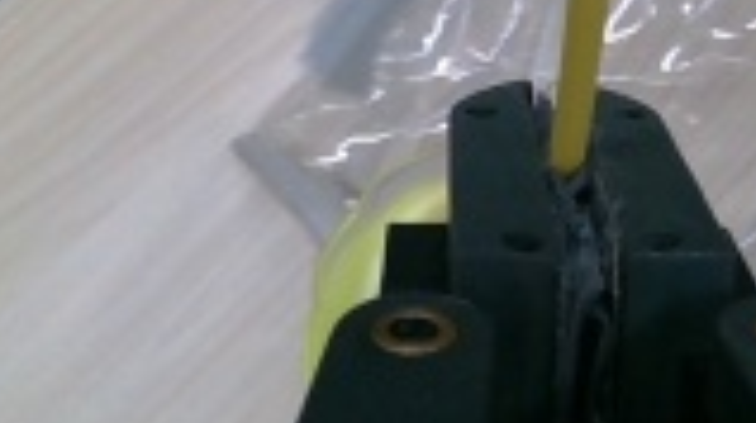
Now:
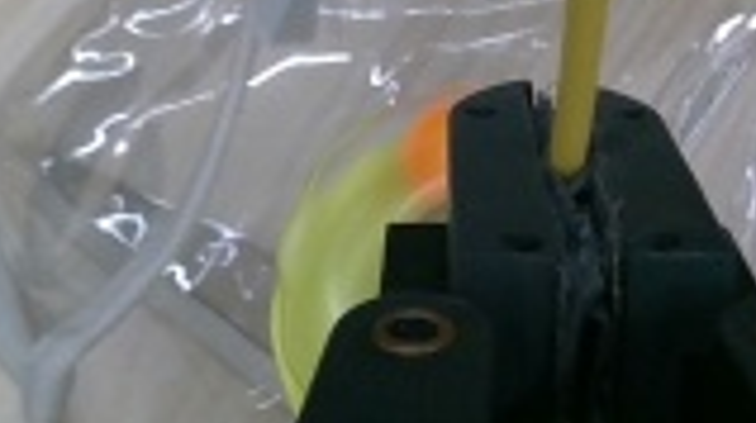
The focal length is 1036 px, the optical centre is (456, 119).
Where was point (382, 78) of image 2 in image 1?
hidden
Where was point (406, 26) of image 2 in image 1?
hidden
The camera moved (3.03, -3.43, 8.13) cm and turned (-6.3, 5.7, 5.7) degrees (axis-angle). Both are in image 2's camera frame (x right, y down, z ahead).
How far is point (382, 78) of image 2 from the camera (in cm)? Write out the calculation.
In image 1: hidden, so can't triangulate
Depth ≈ 37.3 cm
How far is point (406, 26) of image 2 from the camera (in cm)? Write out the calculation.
In image 1: hidden, so can't triangulate
Depth ≈ 37.7 cm
